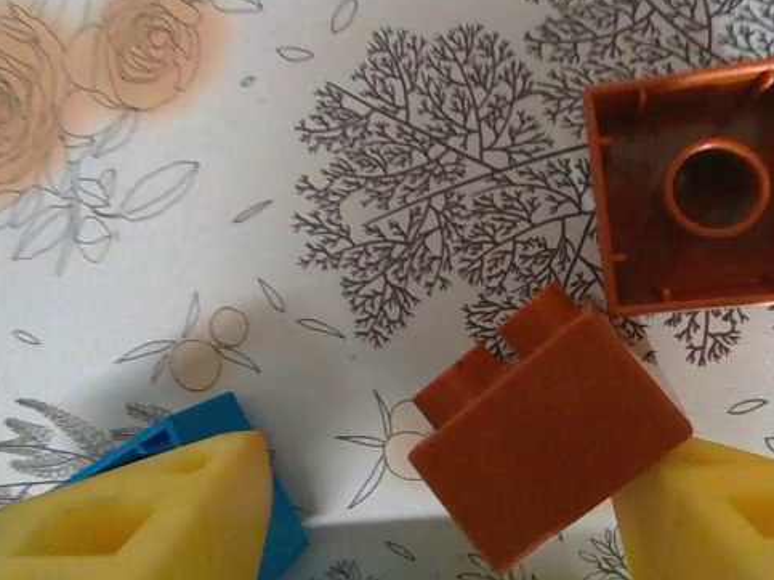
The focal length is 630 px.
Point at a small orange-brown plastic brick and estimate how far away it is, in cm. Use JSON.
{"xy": [537, 439], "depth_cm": 7.6}
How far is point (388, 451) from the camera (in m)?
0.115
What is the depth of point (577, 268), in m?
0.108
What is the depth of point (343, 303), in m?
0.119
